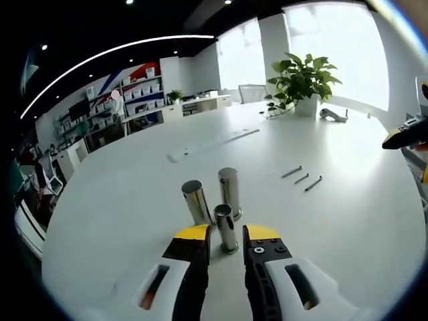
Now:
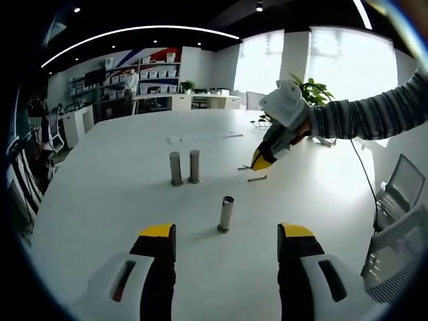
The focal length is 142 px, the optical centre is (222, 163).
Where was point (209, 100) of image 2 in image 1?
[199, 105]
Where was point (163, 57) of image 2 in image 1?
[143, 74]
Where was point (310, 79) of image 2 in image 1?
[308, 56]
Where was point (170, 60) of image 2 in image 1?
[151, 75]
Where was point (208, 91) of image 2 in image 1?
[197, 96]
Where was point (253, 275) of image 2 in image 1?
out of view
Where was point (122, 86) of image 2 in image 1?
[109, 112]
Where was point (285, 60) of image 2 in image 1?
[266, 47]
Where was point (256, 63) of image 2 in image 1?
[237, 57]
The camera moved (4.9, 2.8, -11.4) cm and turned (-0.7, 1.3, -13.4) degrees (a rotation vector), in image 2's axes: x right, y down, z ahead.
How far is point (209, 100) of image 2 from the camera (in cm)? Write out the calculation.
In image 1: (199, 105)
Lens distortion: too large to triangulate
Depth by eye ~ 356.6 cm
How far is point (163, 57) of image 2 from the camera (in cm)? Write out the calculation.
In image 1: (143, 74)
Lens distortion: too large to triangulate
Depth by eye ~ 384.0 cm
